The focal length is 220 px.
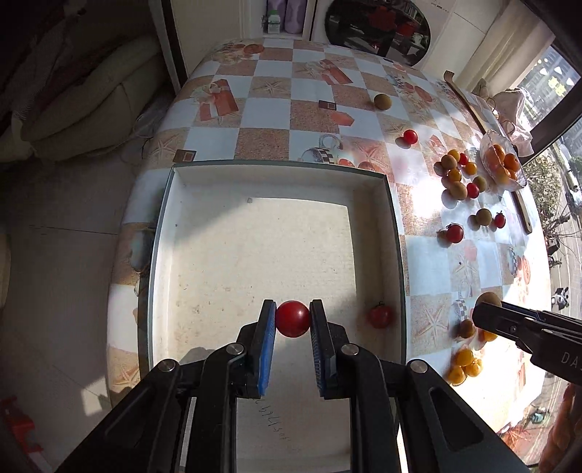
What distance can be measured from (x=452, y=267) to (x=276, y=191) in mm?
223

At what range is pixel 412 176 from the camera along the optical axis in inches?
9.79

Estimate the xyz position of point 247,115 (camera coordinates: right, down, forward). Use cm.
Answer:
(-5.9, -17.3, 25.2)

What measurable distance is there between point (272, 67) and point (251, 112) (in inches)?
5.44

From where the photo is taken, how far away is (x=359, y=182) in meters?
0.215

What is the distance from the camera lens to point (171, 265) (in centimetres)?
19.0

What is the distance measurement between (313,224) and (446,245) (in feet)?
0.552

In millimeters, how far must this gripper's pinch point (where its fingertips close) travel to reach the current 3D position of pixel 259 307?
65

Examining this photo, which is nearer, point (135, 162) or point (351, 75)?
point (351, 75)

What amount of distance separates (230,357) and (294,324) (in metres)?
0.046

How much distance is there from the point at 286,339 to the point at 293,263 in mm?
68

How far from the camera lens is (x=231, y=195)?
0.703ft

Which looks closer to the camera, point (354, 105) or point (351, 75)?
point (354, 105)

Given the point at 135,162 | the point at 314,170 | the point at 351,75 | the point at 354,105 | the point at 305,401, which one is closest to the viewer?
the point at 305,401

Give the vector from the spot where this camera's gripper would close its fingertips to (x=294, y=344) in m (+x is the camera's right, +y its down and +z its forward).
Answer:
(0.002, 0.047, 0.051)

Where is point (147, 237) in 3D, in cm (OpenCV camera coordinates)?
(-14.7, -1.1, 19.3)

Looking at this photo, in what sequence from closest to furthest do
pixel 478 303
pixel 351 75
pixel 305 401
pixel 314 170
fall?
pixel 478 303 < pixel 305 401 < pixel 314 170 < pixel 351 75

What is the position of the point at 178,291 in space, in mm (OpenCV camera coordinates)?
(-105, 39, 184)

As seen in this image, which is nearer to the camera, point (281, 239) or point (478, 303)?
point (478, 303)

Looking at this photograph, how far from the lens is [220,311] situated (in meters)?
0.183

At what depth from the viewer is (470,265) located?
0.224 m

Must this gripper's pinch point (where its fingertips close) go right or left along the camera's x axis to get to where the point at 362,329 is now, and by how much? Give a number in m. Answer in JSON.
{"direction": "right", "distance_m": 0.065}

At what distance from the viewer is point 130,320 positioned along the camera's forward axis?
169 millimetres

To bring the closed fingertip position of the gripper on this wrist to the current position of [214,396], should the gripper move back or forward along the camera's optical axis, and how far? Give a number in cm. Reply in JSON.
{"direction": "back", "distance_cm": 7.6}

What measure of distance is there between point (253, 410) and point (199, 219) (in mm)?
188

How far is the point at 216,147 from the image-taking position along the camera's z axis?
23.2 centimetres

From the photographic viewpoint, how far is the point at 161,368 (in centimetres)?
6.4
